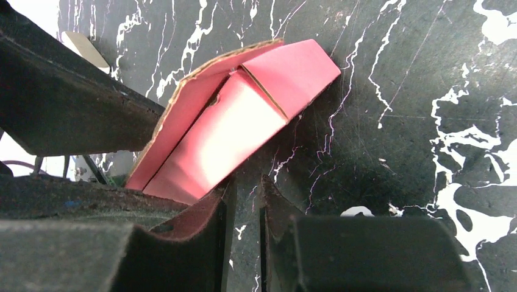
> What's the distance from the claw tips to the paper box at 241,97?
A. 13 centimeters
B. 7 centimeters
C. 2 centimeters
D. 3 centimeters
B
